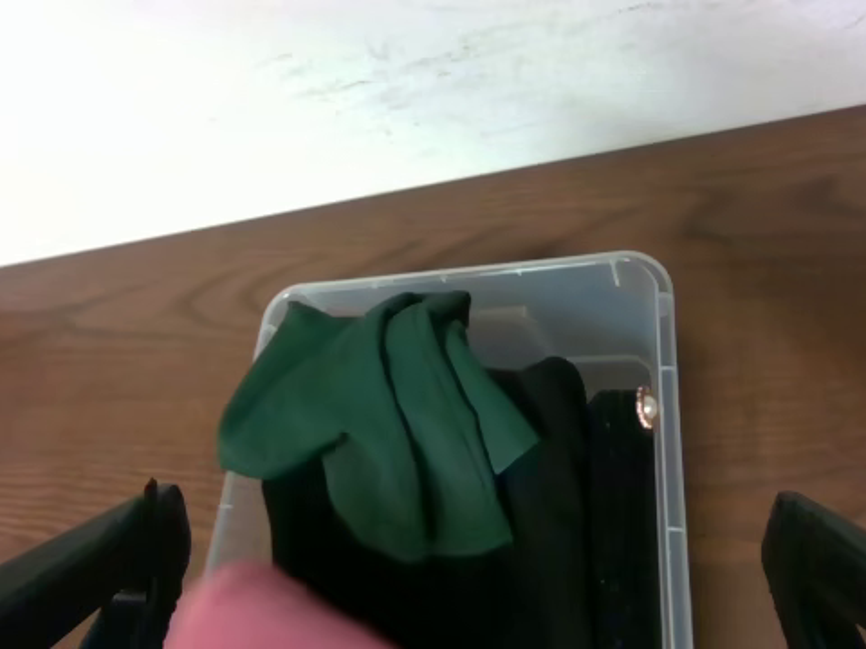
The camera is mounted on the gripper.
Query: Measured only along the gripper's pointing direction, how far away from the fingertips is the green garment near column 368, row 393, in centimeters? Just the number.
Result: 20.4
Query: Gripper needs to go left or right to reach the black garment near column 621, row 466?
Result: right
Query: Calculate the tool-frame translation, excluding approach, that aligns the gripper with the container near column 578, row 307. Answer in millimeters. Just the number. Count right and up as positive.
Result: [+69, -88]
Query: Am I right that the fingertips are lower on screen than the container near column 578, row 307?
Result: yes
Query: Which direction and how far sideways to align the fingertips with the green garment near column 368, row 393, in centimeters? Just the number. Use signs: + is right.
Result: -5.9
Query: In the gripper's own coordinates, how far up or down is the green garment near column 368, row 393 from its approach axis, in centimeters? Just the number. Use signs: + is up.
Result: -9.8
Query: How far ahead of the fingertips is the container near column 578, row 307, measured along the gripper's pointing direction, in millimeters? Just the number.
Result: 302
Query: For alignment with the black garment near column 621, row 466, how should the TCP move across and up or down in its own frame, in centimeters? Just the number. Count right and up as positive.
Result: [+7.7, -12.9]
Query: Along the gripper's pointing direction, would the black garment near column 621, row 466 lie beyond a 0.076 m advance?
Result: yes
